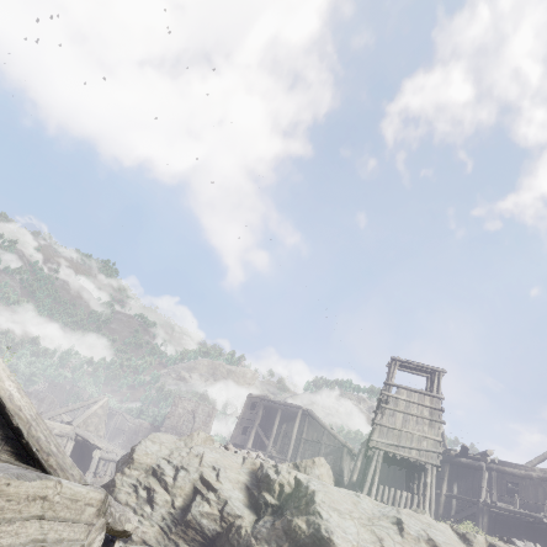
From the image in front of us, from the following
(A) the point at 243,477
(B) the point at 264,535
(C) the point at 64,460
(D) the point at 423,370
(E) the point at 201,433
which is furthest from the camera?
(D) the point at 423,370

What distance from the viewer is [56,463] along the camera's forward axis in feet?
17.3

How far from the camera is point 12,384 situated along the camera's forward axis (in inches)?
236

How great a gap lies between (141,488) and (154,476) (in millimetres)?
607

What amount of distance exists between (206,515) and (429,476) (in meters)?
12.3

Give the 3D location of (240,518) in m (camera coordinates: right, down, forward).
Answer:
(-1.09, 8.40, 12.56)

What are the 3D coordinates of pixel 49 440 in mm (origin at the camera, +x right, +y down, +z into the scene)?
(-3175, 2437, 5511)

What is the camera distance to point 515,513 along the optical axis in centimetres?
2057

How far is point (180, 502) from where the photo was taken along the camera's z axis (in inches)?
532

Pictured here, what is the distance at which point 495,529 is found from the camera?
73.1ft

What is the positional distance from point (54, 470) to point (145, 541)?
10108 mm

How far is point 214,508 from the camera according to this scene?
1296 cm

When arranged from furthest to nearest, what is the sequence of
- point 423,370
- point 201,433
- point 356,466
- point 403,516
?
point 356,466 > point 423,370 > point 201,433 > point 403,516

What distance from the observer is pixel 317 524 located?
10917 mm

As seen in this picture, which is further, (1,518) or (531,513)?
(531,513)

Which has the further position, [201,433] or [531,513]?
[531,513]

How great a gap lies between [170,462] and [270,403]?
28189 millimetres

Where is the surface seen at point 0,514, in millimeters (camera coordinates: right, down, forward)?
(-2359, 2119, 3295)

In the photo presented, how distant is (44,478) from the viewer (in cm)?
389

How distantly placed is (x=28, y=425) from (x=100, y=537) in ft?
6.13

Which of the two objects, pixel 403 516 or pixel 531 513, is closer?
pixel 403 516

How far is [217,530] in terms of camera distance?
12589 mm

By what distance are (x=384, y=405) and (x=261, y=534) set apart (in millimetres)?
11817
